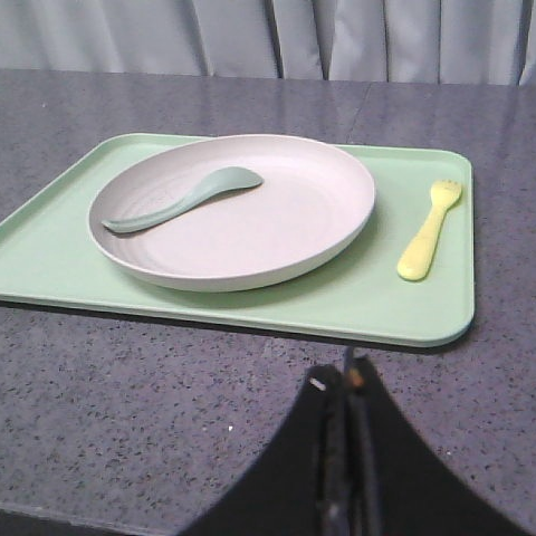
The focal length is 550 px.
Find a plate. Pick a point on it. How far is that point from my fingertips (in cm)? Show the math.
Where the fingertips would meet: pixel (345, 406), depth ≈ 11.7 cm
Plate: pixel (259, 237), depth ≈ 43.7 cm
Forward = object depth - fingertip depth = 43.7 - 11.7 = 32.0 cm
Right of the fingertips ≈ -6.0 cm
Down from the fingertips ≈ -4.6 cm
Total distance = sqrt(forward^2 + right^2 + down^2) = sqrt(32.0^2 + (-6.0)^2 + (-4.6)^2) = 32.9 cm
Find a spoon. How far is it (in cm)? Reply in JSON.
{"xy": [227, 179], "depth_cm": 48.8}
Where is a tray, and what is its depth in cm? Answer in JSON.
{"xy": [38, 259], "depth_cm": 42.7}
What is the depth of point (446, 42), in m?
0.716
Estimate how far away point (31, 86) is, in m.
0.761
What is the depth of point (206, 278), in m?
0.349
